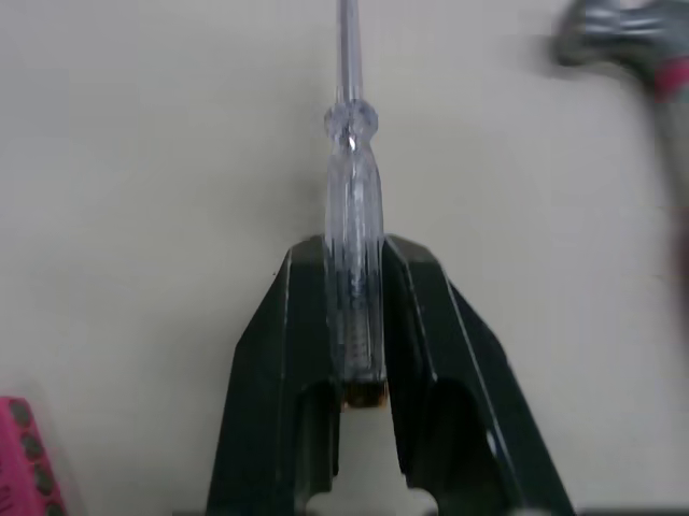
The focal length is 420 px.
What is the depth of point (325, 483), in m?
0.07
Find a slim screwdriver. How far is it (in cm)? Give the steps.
Position in the image: (353, 194)
Edges: (326, 204), (381, 203)
Span in the image = sqrt((381 - 326)**2 + (204 - 203)**2) = 55 px
Physical span ~ 1.3 cm
Depth = focal length * physical span / span in the image = 420 * 1.3 / 55 = 9.9 cm
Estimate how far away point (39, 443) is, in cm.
12.2
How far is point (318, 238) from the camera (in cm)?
9.4
